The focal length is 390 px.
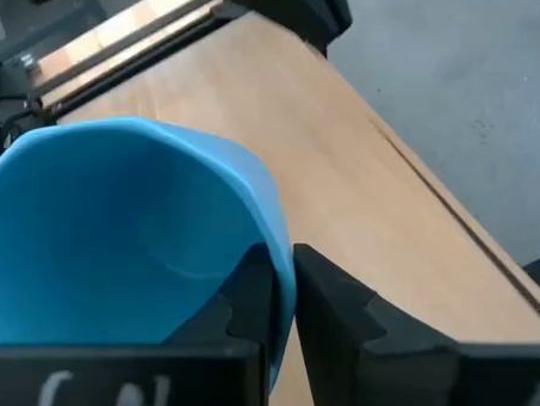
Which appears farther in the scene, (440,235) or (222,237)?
(440,235)

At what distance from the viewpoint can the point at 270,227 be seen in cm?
8.7

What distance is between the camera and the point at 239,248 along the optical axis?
0.509ft

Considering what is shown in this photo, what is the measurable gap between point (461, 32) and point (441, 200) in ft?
4.998

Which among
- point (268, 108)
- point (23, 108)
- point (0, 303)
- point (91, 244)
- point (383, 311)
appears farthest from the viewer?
point (23, 108)

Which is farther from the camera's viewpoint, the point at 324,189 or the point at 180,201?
the point at 324,189

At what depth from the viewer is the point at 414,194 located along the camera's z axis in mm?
232

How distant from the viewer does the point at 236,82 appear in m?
0.288

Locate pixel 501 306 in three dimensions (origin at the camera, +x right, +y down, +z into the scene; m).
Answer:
(0.116, 0.052, 0.202)

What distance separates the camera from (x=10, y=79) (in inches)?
19.48

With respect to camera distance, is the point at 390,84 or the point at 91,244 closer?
the point at 91,244

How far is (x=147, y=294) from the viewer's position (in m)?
0.149

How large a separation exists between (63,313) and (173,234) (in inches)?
1.94

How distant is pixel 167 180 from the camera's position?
146mm

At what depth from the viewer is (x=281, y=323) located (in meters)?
0.089

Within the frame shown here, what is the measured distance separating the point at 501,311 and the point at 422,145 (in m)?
1.188

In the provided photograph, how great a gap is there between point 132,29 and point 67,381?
0.597 metres

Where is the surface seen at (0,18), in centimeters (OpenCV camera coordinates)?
(-119.0, -81.4, 161.0)

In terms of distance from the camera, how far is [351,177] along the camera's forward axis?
24.2 centimetres

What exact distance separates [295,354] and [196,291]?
0.258 feet

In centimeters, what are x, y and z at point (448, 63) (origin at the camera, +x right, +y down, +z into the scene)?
(63.8, -49.8, 142.5)

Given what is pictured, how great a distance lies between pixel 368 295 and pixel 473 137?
4.542 feet

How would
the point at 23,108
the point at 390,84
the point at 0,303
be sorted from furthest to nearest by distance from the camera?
the point at 390,84
the point at 23,108
the point at 0,303
